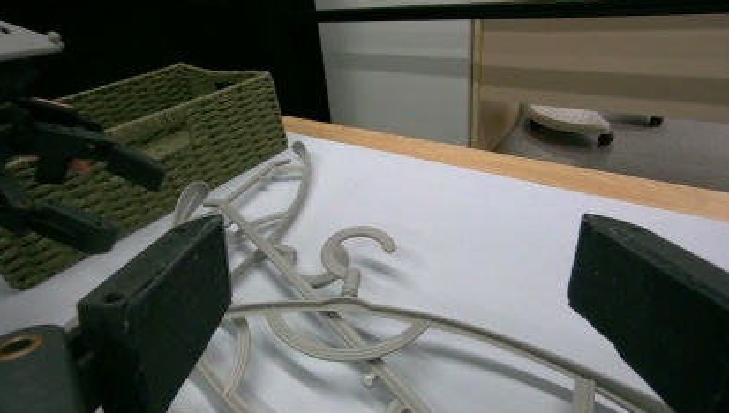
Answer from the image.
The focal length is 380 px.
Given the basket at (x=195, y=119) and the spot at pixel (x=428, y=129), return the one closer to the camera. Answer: The basket at (x=195, y=119).
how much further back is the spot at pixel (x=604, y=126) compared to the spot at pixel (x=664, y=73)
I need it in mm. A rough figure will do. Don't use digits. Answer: Five hundred six millimetres.
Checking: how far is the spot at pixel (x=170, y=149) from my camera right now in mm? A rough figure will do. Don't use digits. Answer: Four hundred seventy-four millimetres.
